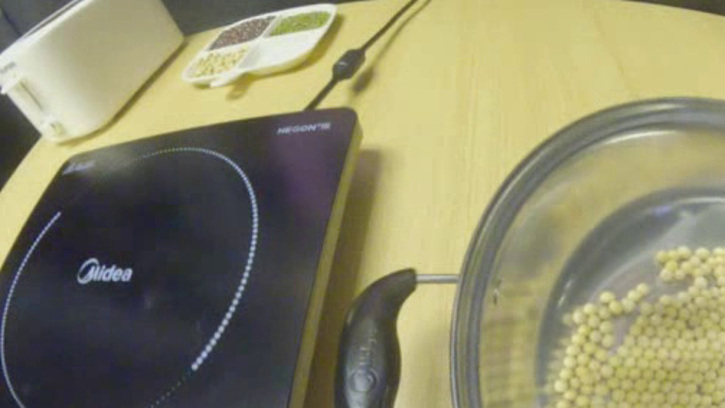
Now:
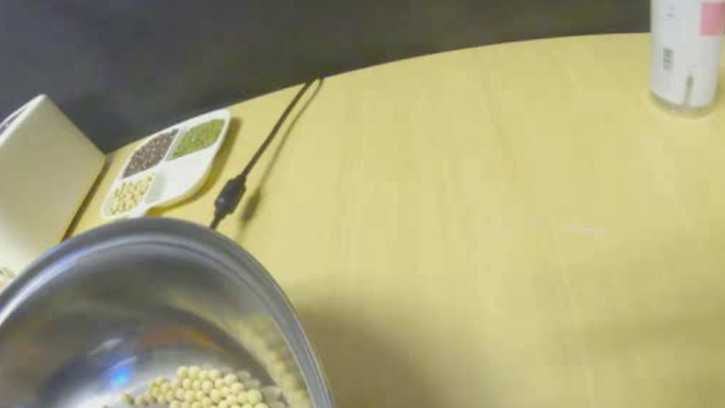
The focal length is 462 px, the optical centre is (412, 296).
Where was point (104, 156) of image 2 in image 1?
[186, 35]
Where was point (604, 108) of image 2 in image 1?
[707, 67]
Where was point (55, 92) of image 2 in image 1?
out of view
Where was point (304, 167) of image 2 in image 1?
[419, 62]
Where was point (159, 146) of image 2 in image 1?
[253, 27]
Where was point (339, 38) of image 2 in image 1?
out of view
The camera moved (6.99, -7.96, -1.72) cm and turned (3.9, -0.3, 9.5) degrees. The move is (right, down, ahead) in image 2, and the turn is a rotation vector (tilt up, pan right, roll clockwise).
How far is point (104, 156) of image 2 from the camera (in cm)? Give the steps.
Same point in image 1: (186, 35)
Lens distortion: too large to triangulate
Depth by eye ≈ 52.5 cm
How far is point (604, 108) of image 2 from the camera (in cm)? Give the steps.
Same point in image 1: (707, 67)
Lens distortion: too large to triangulate
Depth by eye ≈ 36.0 cm
